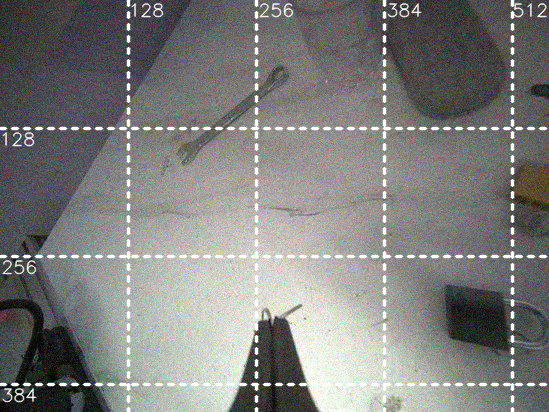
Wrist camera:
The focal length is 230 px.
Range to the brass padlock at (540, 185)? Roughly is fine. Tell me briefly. It's roughly 157 millimeters from the lens.
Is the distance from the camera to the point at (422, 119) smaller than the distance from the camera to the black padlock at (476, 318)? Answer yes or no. No
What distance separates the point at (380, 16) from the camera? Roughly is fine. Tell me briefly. The camera is 179 millimeters from the point at (380, 16).
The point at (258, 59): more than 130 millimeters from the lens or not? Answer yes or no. Yes
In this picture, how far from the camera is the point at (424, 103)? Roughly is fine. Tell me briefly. 184 millimeters from the camera.
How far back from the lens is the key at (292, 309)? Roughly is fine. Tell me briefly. It's 207 millimeters away.
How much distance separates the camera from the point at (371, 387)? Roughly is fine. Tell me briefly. 172 millimeters or so.
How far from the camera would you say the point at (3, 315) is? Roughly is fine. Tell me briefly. About 364 millimeters from the camera.
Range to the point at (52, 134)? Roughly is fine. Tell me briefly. I'd estimate 380 millimeters.
